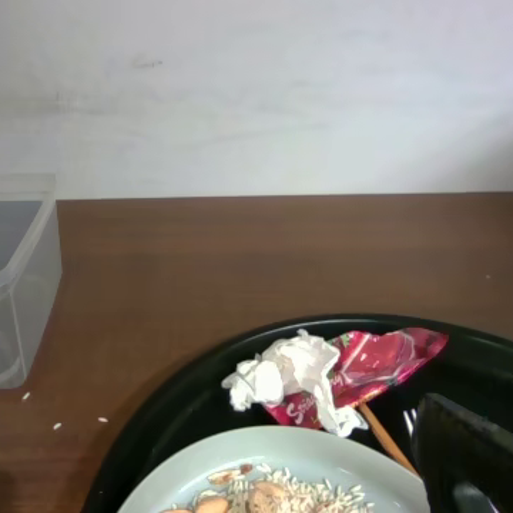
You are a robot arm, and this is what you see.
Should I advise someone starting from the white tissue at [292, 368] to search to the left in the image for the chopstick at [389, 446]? no
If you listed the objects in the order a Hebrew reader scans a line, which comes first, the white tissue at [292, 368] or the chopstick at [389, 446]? the chopstick
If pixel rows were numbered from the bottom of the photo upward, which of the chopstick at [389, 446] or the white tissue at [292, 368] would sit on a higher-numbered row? the white tissue
